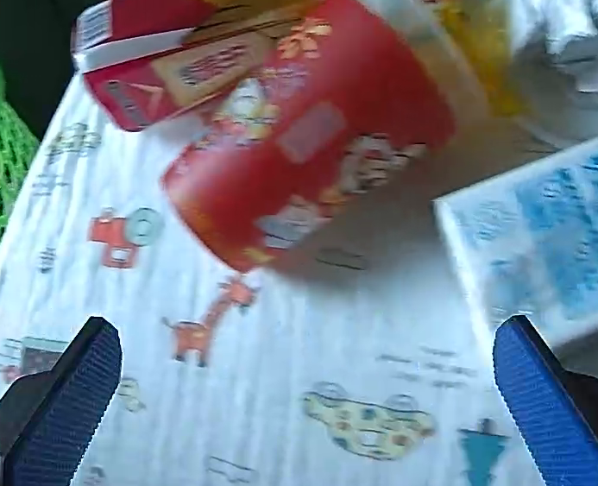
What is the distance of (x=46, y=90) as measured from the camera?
0.736 meters

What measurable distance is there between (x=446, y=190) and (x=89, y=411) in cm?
17.7

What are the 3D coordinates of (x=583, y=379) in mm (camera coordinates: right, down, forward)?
(51, 26, 84)

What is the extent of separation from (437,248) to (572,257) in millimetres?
67

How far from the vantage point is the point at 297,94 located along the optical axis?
7.13 inches

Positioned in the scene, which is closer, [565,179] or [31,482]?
[31,482]

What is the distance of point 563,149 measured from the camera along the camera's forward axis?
210 millimetres

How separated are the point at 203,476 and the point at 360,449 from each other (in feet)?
0.219

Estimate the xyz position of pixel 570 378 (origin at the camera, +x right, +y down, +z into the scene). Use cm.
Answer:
(4.8, 2.6, 8.5)

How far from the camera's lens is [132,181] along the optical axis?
0.280 meters

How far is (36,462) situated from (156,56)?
8.18 inches

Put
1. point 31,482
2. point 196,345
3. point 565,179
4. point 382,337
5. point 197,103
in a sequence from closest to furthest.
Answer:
1. point 31,482
2. point 565,179
3. point 382,337
4. point 196,345
5. point 197,103

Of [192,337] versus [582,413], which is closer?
[582,413]

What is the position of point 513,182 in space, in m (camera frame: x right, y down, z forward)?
(0.075, -0.020, 0.176)

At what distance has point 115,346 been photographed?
112 mm

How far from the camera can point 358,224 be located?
0.762ft

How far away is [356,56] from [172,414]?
16.6 cm

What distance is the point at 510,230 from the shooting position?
16.8 centimetres

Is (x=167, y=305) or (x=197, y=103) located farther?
(x=197, y=103)

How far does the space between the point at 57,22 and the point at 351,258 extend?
0.734 metres

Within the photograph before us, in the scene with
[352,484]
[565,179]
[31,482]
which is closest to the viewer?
[31,482]

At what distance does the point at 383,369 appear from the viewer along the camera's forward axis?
0.205m

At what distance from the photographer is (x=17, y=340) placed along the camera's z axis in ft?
0.853
